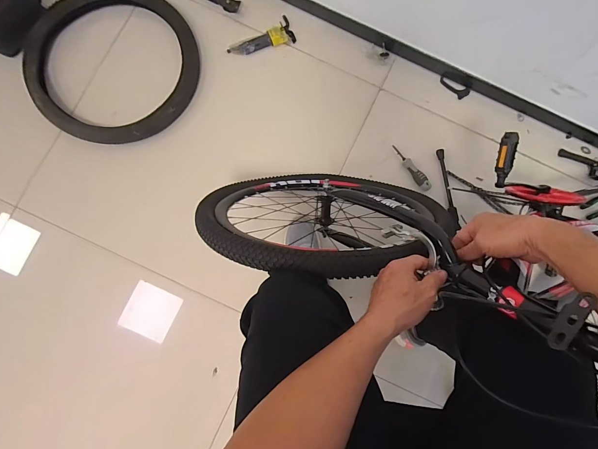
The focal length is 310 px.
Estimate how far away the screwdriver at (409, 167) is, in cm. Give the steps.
Opposite edges: (393, 144), (429, 189)
Physical span parallel to the image plane ≈ 17.1 cm
Span in the image = sqrt((429 - 393)^2 + (189 - 144)^2) = 58 px
Depth = focal length * physical span / span in the image = 310 * 17.1 / 58 = 91.4 cm
